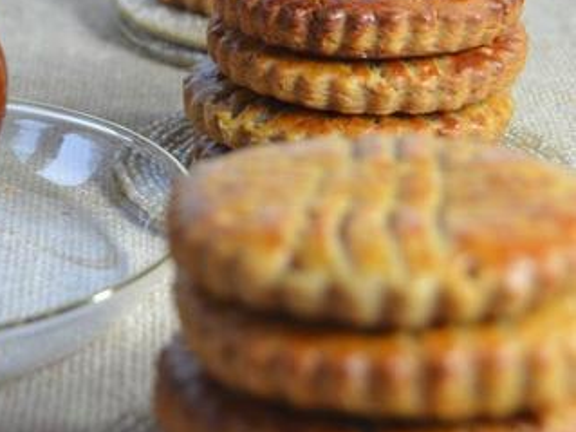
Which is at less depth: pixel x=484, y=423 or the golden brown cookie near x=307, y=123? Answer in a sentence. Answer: Looking at pixel x=484, y=423 and the golden brown cookie near x=307, y=123, what sits nearer the lens is pixel x=484, y=423.
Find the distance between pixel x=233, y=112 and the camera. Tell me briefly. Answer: The depth of pixel x=233, y=112 is 66.6 cm.
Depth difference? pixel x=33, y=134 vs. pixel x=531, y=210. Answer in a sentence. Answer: Measured from the camera, pixel x=33, y=134 sits behind pixel x=531, y=210 by 18.3 cm.
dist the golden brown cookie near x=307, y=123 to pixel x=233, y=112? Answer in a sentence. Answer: The distance of the golden brown cookie near x=307, y=123 from pixel x=233, y=112 is about 1.9 cm.
